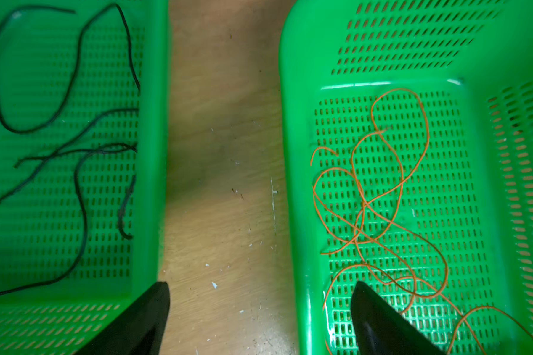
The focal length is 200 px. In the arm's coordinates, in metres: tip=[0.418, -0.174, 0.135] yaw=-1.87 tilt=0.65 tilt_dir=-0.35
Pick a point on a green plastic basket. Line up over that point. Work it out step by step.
Green plastic basket: at (451, 49)
Where the gripper would land: (250, 253)
Gap right in the picture: about 0.200 m
Gap up in the picture: about 0.192 m
Picture right, in the arm's axes = (cos(yaw), sin(yaw)) = (cos(-1.87), sin(-1.87)) = (-0.295, -0.956)
Picture up, in the arm's axes = (-sin(yaw), cos(yaw)) = (0.956, -0.295)
Move = gap right * picture right + gap up * picture up = 0.200 * (-0.295, -0.956) + 0.192 * (0.956, -0.295) = (0.125, -0.248) m
New position = tip + move = (0.418, -0.174) + (0.125, -0.248) = (0.543, -0.422) m
Length of the move = sqrt(0.125^2 + (-0.248)^2) = 0.278 m
Already lined up (within 0.02 m)? 0.278 >= 0.02, so no
